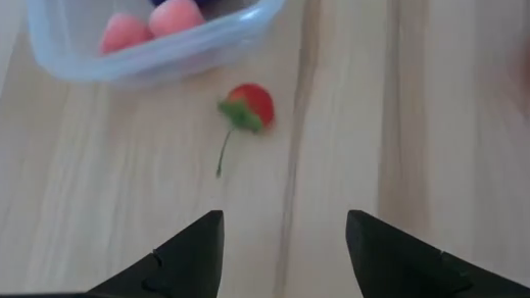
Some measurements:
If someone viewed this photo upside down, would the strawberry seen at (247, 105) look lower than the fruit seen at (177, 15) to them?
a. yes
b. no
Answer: b.
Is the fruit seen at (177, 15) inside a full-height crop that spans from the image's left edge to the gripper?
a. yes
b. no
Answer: a.
